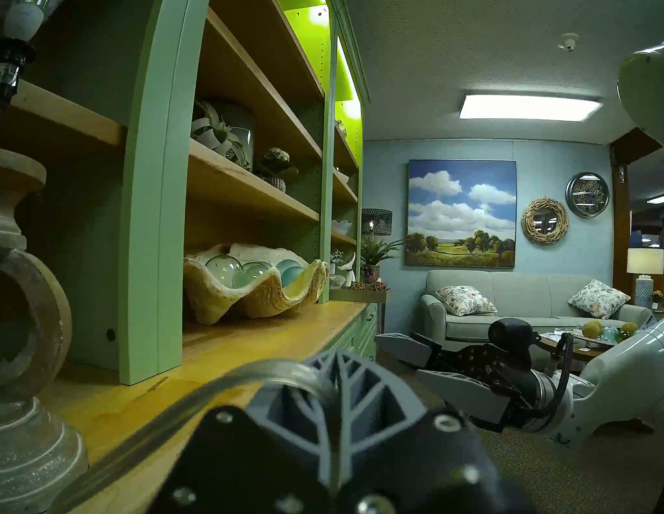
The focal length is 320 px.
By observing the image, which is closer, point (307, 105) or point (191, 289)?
point (191, 289)

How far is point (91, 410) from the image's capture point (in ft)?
0.92

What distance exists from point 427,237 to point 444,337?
1.31 metres

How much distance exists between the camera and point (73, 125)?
0.976 ft

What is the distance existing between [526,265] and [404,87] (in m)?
2.30

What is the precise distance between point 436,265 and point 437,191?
84.6 centimetres

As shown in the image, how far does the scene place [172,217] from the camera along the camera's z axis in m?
0.43

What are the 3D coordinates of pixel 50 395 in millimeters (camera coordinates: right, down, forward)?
(-316, 152, 291)

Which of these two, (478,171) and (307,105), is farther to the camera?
(478,171)

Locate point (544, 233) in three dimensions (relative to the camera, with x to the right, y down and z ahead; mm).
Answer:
(2378, -273, 3327)

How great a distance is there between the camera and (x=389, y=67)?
241.9 cm

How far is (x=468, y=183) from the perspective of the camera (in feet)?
11.46

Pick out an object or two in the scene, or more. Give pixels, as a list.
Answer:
- cord (191,405)
- sofa (506,307)

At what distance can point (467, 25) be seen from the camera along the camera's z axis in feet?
6.13

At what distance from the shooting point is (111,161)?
37.9 centimetres

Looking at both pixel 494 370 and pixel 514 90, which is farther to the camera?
pixel 514 90

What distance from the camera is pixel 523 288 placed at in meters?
3.16

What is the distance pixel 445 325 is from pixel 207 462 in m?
2.81
